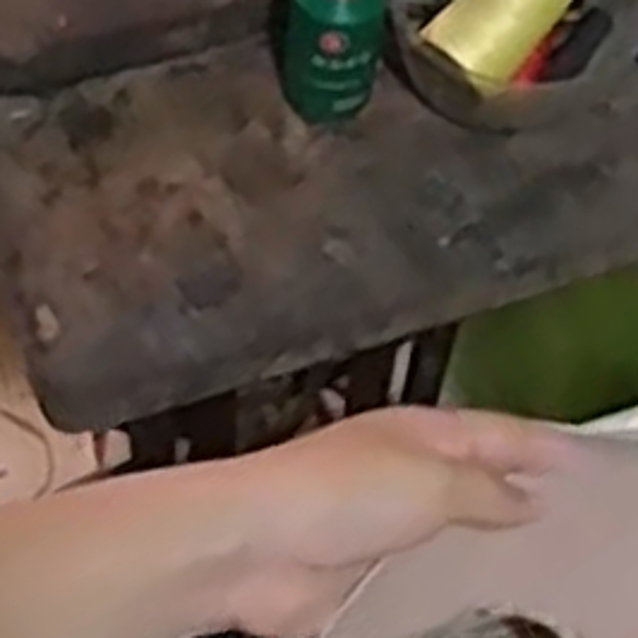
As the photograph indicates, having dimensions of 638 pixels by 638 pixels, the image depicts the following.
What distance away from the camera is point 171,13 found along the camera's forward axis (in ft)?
2.47

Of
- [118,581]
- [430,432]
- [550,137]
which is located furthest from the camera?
[550,137]

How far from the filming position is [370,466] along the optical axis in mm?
473

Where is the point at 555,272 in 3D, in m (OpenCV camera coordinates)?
(0.106, -0.021, 0.729)

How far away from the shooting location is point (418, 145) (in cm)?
74.8

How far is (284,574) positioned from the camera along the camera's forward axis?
1.555ft

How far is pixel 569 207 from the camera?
733 mm

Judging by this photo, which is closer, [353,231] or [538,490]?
[538,490]

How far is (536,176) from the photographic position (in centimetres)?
74.0

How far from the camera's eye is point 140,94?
756 millimetres

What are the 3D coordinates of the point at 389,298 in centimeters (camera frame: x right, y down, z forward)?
(3.1, -0.9, 71.1)

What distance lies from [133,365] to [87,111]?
13.9 cm

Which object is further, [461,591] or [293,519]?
[461,591]

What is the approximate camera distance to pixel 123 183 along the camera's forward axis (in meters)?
0.73

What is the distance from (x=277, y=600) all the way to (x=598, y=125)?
1.204 ft

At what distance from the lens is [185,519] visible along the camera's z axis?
462 mm

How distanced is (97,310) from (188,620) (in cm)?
25.4

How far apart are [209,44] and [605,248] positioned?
20.8cm

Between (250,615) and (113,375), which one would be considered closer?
(250,615)

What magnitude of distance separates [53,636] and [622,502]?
194mm

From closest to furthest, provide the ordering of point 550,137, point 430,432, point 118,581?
point 118,581 → point 430,432 → point 550,137

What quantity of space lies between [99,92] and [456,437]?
0.32 meters

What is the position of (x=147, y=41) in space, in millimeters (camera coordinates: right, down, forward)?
(-82, -132, 754)
